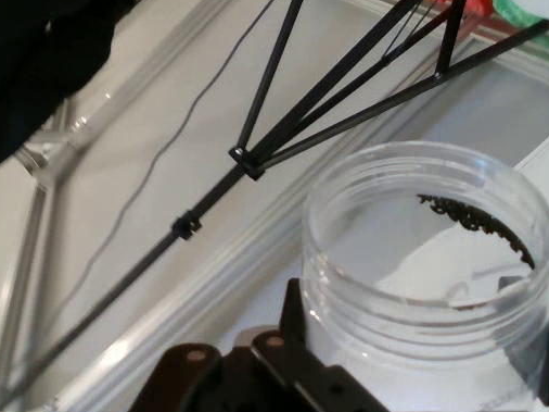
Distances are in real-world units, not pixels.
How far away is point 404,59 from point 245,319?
0.570 m

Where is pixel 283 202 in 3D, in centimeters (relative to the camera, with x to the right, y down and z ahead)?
(1.6, -0.6, 115.9)

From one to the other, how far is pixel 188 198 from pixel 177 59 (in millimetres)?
1117

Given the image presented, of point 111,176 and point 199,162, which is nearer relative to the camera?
point 199,162

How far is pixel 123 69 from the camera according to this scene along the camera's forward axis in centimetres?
307.0

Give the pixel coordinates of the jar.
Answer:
(425, 248)

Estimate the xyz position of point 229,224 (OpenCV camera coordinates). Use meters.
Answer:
(-0.098, 0.040, 1.424)

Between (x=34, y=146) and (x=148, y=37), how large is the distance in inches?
28.53

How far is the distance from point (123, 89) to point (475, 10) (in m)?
2.009

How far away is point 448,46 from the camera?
0.853 metres

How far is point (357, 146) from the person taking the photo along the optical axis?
113.5 centimetres

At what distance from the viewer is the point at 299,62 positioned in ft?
5.808

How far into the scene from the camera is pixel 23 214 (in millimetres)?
2548

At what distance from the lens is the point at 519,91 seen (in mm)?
1030

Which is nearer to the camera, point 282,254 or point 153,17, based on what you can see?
point 282,254

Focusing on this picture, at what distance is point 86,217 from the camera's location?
2256mm

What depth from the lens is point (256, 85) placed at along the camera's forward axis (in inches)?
74.60

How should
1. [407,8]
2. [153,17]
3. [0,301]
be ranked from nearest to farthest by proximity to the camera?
1. [407,8]
2. [0,301]
3. [153,17]
